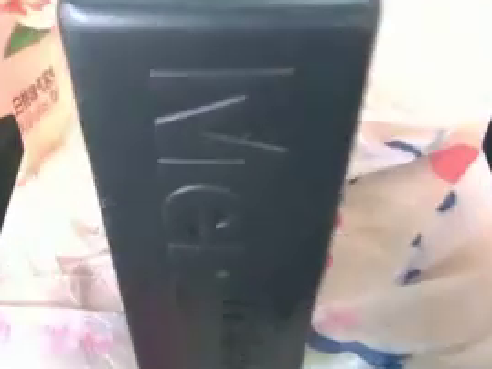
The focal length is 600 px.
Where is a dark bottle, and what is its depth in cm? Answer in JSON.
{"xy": [218, 10], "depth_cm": 5.5}
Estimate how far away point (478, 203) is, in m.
0.158
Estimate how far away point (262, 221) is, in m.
0.077
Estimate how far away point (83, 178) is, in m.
0.168
